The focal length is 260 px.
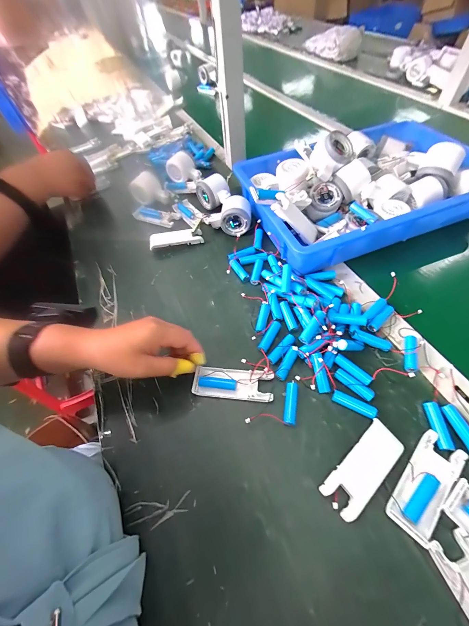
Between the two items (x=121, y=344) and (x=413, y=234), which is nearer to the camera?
(x=121, y=344)

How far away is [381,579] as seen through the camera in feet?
0.78

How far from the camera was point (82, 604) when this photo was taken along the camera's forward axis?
18.6 centimetres

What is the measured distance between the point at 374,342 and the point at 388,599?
0.26m

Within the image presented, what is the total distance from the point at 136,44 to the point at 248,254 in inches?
72.33

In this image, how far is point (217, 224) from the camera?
0.52 m

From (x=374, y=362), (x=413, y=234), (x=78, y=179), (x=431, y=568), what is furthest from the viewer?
(x=78, y=179)

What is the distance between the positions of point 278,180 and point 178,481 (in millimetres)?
489

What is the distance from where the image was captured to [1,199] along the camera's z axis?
0.46m

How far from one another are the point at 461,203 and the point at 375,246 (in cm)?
13.5

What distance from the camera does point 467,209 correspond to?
0.45 meters

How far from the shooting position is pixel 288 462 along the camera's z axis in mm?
299

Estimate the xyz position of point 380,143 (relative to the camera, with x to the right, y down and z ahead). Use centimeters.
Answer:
(30.7, -35.6, 54.4)

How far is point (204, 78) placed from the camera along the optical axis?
0.98 m

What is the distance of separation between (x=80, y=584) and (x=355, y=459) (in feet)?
0.87

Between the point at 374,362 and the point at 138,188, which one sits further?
the point at 138,188

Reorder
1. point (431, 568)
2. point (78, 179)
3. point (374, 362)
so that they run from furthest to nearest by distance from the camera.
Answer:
point (78, 179) → point (374, 362) → point (431, 568)

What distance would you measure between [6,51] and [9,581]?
1.89 m

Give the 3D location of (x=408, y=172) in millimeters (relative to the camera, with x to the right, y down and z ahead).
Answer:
(332, -268, 494)

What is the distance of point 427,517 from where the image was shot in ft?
0.84

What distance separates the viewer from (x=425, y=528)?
0.25 metres

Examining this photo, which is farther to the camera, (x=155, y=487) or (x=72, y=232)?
(x=72, y=232)

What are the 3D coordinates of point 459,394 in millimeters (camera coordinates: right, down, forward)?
(279, 101, 321)
